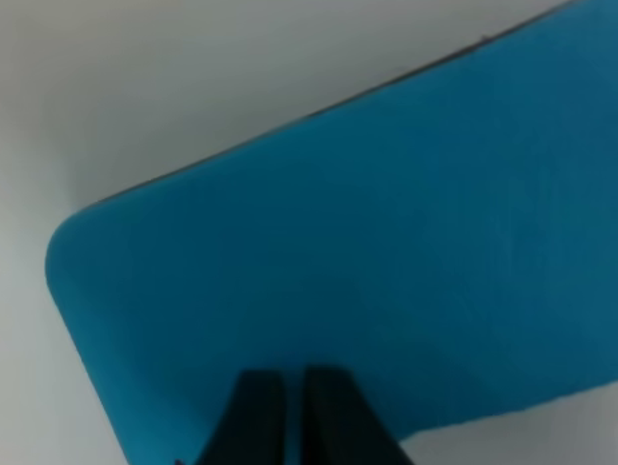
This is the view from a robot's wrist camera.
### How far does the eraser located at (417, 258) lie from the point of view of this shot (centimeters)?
That's 11.7 centimeters.

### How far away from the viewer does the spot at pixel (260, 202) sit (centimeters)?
Somewhere near 11.8 centimeters.

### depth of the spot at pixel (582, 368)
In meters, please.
0.117 meters, roughly.

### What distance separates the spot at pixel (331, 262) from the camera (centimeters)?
About 11.8 centimeters from the camera.

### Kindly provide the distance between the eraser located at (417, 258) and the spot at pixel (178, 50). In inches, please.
Best guess: 2.5 inches.

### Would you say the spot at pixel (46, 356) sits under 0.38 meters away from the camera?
yes

